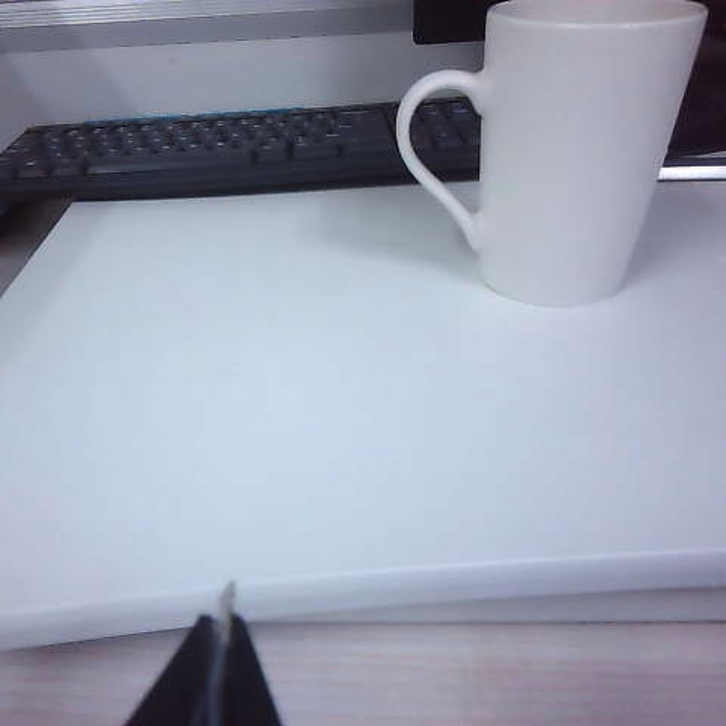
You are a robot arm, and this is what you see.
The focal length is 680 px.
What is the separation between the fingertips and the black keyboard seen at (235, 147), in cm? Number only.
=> 43.5
